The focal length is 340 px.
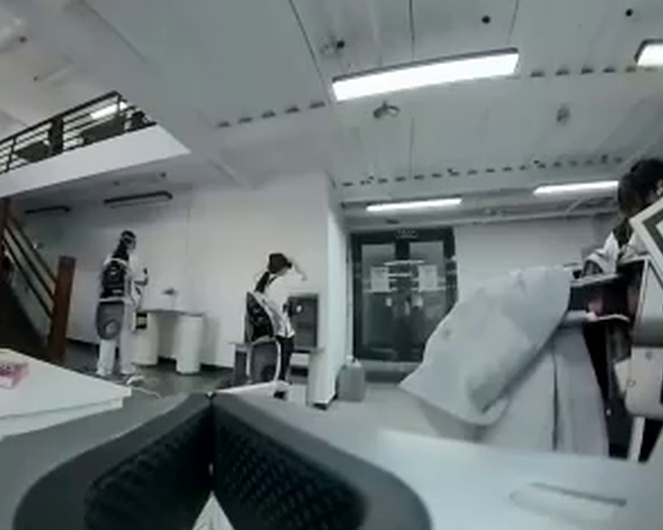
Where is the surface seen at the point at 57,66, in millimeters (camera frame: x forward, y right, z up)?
(4491, -5059, 3934)

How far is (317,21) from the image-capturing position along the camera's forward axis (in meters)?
2.015

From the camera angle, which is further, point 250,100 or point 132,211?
point 132,211

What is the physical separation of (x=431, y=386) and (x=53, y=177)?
5137 millimetres

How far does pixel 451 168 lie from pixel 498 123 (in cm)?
111.1

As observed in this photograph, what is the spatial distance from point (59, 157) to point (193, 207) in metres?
2.085

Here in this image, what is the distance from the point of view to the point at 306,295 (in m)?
4.028

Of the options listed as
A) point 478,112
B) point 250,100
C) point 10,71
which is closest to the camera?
point 250,100

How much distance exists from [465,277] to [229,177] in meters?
4.383

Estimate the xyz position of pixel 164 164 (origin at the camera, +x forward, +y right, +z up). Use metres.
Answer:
(3.441, -1.860, 1.161)

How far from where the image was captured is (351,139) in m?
3.674

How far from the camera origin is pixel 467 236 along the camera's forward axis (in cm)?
634.5

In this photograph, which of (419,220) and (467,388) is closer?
(467,388)

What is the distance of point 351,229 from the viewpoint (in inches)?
257.85

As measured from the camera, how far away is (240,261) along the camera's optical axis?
4.234 meters

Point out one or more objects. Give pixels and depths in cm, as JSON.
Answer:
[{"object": "clothing", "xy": [507, 356], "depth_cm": 27.7}]

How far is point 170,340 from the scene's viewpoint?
4.165 m

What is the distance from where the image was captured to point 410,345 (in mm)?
6220
